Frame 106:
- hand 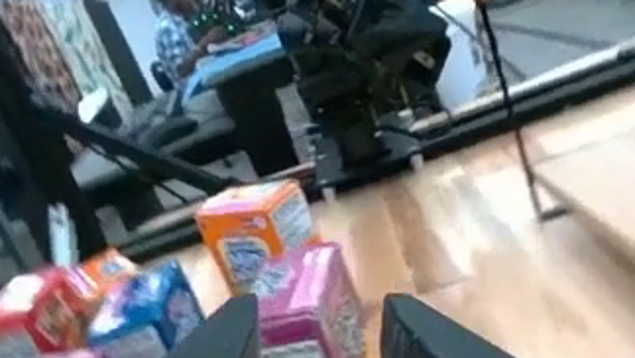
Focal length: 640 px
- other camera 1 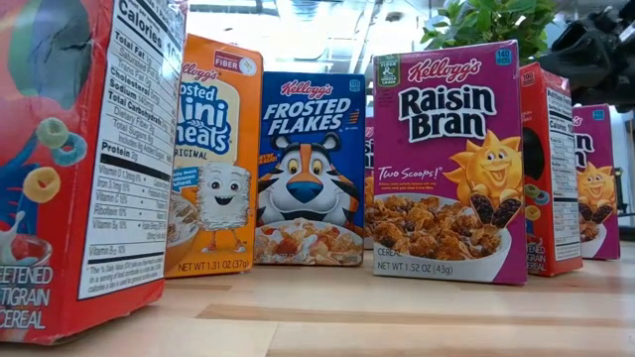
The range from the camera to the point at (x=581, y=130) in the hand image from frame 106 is 63.4 cm.
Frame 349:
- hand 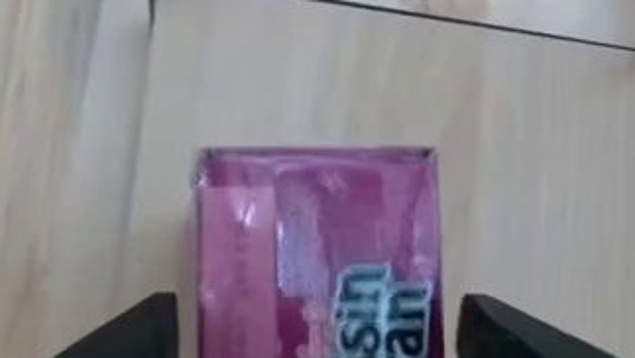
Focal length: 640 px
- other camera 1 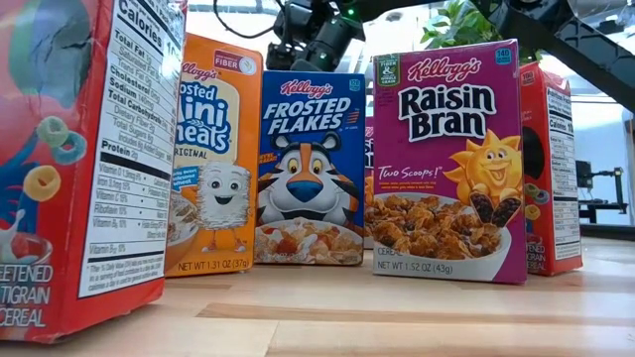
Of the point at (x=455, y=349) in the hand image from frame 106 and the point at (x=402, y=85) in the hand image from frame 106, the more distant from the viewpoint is the point at (x=402, y=85) in the hand image from frame 106.
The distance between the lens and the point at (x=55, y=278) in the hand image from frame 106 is 43.7 cm.
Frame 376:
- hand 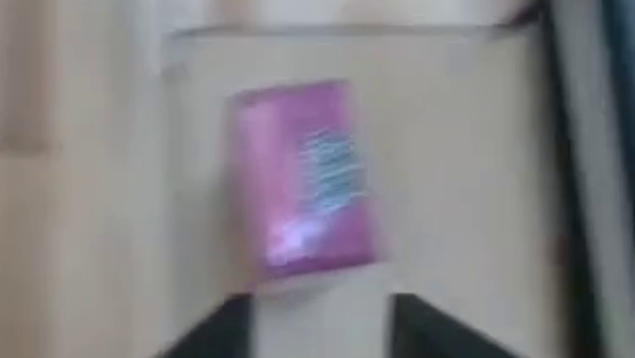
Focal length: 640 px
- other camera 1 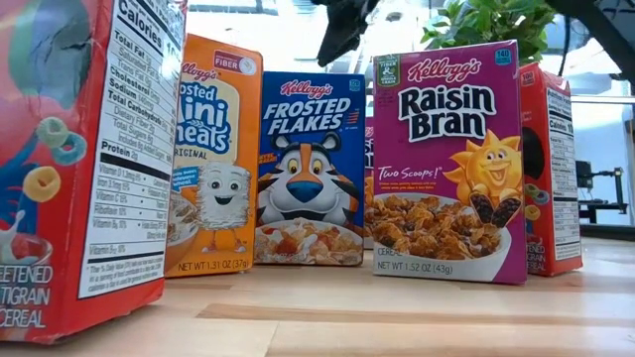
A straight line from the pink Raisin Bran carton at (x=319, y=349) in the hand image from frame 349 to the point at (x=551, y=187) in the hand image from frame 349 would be 18.5 cm long.
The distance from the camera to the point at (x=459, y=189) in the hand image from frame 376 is 37.9 cm.
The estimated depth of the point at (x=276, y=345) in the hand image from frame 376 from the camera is 33.5 cm.
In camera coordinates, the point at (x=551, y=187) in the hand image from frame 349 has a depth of 25.5 cm.
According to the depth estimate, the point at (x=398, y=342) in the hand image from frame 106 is 9.4 cm from the camera.
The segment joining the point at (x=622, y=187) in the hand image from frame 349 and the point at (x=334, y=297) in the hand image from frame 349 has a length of 20.2 cm.
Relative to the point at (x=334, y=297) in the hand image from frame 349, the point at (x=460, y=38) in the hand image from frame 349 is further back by 15.8 cm.
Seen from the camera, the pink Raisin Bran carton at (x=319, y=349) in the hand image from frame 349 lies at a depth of 9.5 cm.
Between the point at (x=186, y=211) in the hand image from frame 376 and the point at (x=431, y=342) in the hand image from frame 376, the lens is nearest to the point at (x=431, y=342) in the hand image from frame 376.
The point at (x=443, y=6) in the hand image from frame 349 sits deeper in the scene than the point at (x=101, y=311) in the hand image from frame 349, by 6.0 cm.
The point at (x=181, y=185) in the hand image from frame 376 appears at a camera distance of 38.5 cm.
